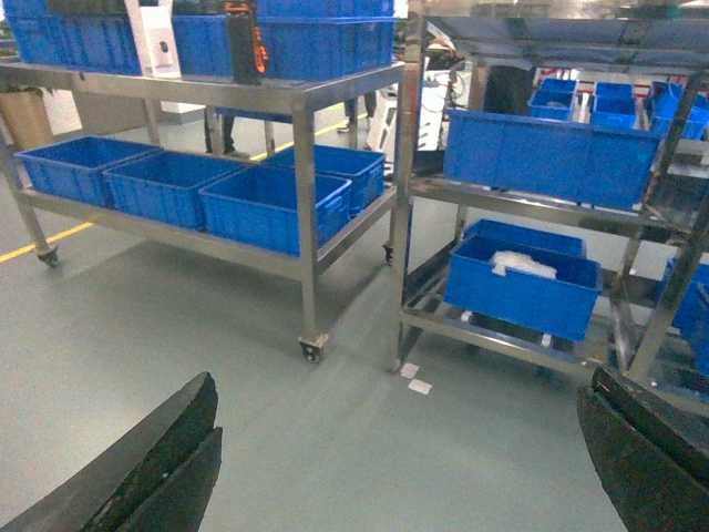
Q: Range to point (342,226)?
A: It's about 161.6 cm away.
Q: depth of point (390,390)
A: It's about 148.6 cm away.
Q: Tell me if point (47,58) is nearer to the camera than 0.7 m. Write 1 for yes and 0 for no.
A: 0
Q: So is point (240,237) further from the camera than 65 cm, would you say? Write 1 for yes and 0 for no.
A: 1
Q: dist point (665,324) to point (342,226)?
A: roughly 101.3 cm
